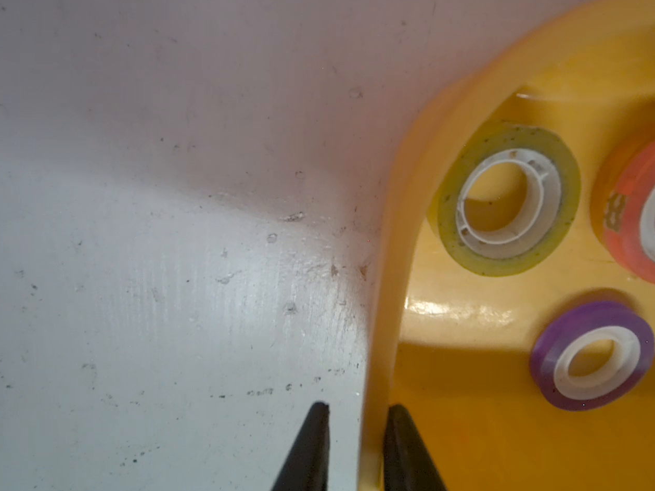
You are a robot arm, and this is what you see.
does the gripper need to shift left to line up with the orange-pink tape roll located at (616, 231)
no
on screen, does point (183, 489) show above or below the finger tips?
below
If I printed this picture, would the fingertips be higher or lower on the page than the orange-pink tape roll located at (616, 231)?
lower
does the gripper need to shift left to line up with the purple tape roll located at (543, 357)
no
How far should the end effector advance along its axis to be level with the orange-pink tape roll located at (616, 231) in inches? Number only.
2.0
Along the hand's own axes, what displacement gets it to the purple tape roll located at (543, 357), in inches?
right by 3.4, down by 1.2, forward by 2.1
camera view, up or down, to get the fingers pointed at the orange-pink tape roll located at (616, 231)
up
